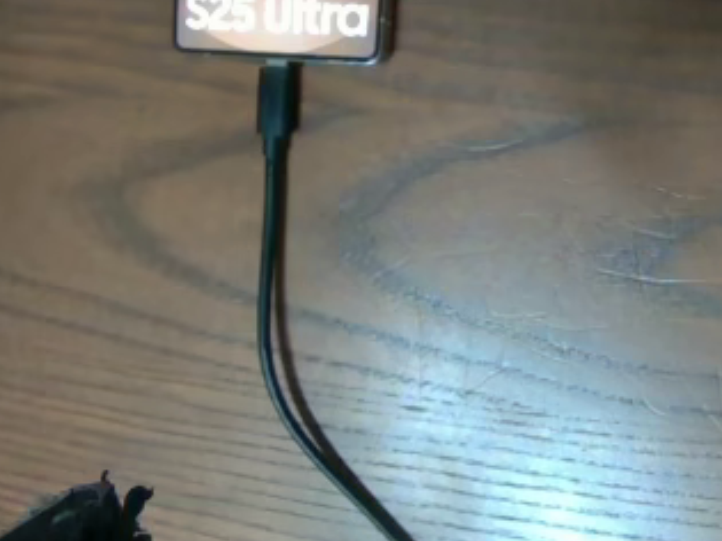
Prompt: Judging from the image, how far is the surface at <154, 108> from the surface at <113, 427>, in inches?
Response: 4.9 inches.

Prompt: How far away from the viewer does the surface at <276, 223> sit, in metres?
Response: 0.268 metres.

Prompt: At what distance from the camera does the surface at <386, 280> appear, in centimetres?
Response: 25.9 centimetres.

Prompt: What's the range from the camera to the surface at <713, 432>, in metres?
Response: 0.225 metres.

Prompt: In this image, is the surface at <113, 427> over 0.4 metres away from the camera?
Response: No.

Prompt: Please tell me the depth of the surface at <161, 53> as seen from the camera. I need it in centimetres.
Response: 27.7 centimetres.

